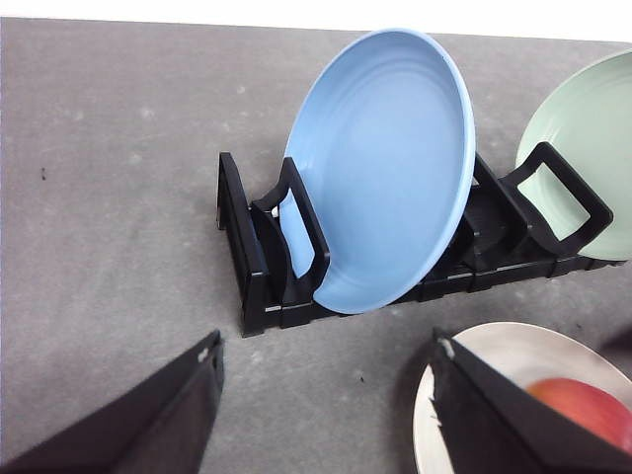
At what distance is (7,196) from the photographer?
38.1cm

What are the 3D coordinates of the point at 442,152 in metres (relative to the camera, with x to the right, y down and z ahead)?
(0.072, -0.053, 0.284)

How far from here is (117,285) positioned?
0.347 metres

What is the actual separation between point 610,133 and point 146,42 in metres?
0.550

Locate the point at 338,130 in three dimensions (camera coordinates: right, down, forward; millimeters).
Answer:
(8, -90, 381)

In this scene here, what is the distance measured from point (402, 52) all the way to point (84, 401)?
319mm

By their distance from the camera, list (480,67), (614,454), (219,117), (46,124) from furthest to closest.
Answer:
(480,67), (219,117), (46,124), (614,454)

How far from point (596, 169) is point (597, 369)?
20.5 cm

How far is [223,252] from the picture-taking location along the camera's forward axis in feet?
1.276

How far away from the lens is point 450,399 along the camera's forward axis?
0.106 metres

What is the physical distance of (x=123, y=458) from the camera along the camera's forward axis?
7.1 cm

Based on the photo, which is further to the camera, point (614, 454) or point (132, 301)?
point (132, 301)

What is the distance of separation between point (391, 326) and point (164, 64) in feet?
1.392

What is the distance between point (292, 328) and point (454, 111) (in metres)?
0.200

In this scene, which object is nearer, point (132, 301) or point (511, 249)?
point (132, 301)

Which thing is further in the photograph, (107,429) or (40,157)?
(40,157)

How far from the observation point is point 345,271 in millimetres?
353

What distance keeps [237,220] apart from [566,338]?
27.8 centimetres

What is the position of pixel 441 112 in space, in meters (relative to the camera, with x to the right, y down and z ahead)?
(0.073, -0.080, 0.289)

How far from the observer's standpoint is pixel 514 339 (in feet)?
1.194

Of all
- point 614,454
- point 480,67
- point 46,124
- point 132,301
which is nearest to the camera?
point 614,454

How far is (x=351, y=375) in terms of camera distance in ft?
1.110

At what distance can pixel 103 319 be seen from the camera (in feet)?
1.077
